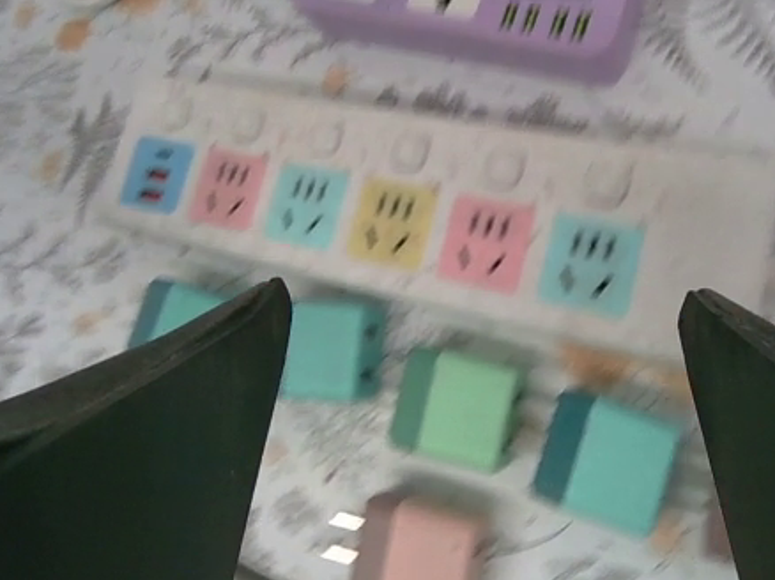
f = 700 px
Q1. Say the purple socket strip is blown leftward. Does it drift toward the edge or the middle of the image?
A1. the middle

Q2. Would the horizontal pixel coordinate of the centre be larger than that of the purple socket strip?
A2. no

